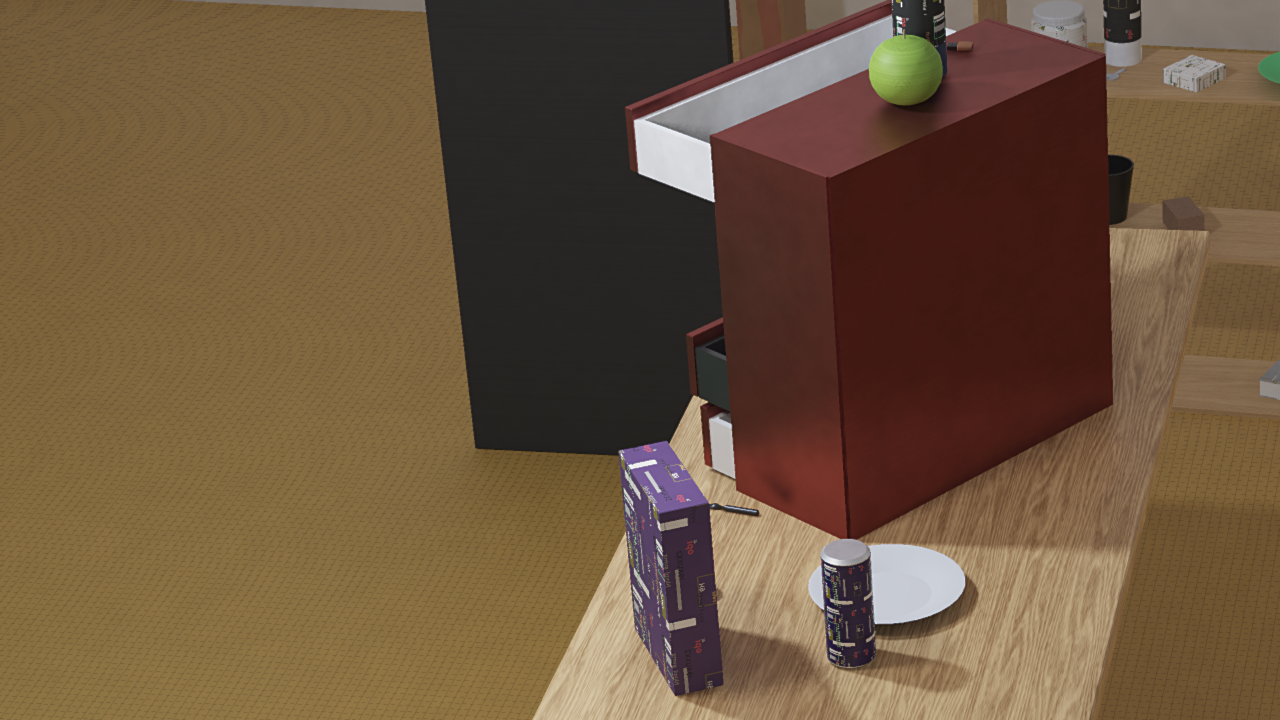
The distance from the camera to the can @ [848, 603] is 12 ft.
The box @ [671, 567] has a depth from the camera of 12 ft.
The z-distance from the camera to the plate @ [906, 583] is 13 ft.
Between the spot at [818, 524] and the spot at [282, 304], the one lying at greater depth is the spot at [282, 304].
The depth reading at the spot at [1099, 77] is 13 ft.
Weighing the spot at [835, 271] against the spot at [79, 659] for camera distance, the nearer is the spot at [835, 271].
